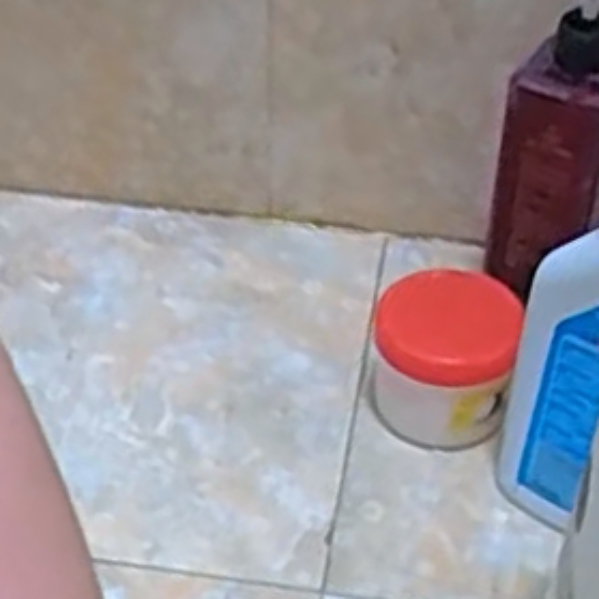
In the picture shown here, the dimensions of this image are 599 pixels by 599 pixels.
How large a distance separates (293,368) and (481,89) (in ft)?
0.675

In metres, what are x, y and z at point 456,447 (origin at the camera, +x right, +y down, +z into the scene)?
(0.087, 0.082, 0.693)

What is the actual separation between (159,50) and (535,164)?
0.793 ft

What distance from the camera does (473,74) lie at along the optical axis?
780mm

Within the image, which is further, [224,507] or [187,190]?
[187,190]

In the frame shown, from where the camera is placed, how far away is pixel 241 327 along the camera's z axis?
2.574ft

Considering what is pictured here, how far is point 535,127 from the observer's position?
702mm

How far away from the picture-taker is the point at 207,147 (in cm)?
83.4

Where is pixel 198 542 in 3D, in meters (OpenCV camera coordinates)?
(-0.053, 0.126, 0.649)

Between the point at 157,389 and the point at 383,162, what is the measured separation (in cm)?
21.6

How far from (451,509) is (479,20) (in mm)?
285

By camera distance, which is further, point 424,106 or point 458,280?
point 424,106

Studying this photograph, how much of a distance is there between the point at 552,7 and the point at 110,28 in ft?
0.866

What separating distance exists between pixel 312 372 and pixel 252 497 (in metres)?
0.104

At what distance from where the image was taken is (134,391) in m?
0.729

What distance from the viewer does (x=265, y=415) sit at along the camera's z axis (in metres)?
0.718

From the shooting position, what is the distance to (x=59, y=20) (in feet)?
2.595

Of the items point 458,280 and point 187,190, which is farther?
point 187,190

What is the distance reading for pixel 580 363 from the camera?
60.5 cm

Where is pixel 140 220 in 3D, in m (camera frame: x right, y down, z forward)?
(-0.106, -0.052, 0.854)

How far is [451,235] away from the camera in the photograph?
0.844m
